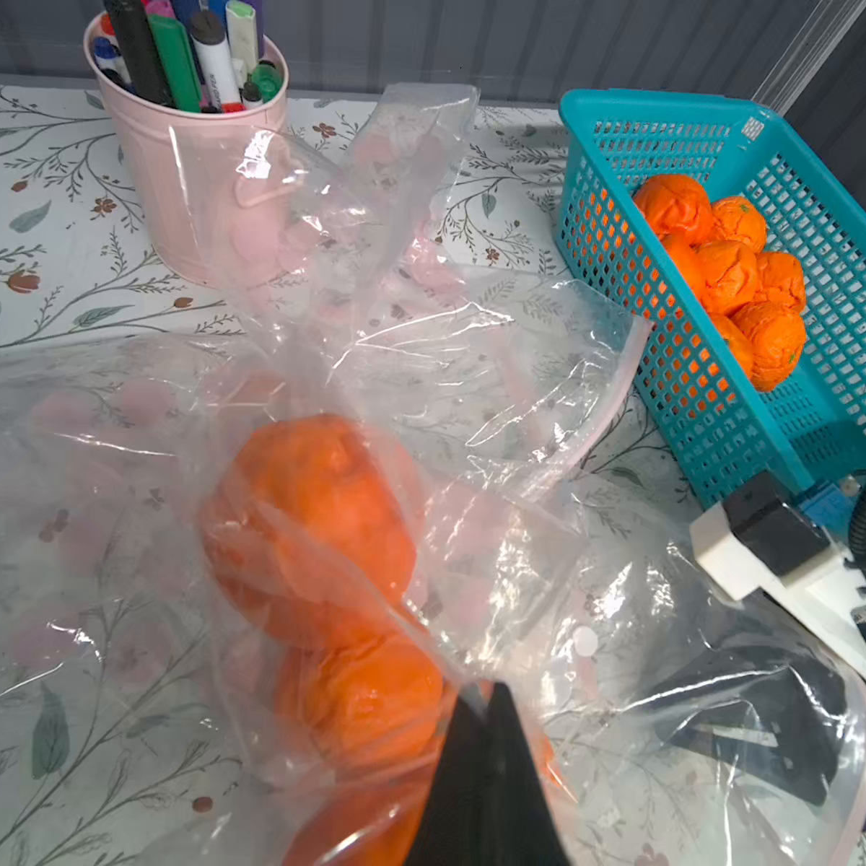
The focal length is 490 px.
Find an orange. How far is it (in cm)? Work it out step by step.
Location: (777, 335)
Endpoints: (762, 302), (785, 378)
Apparent span = √((785 - 762)² + (378 - 302)²) = 79 px
Actual span ≈ 6.0 cm
Distance = focal length × actual span / apparent span = 490 × 6.0 / 79 = 37.2 cm
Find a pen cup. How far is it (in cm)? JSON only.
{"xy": [141, 121], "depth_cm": 23.7}
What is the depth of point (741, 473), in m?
0.31
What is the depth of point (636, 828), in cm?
25.8
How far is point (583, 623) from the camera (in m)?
0.30
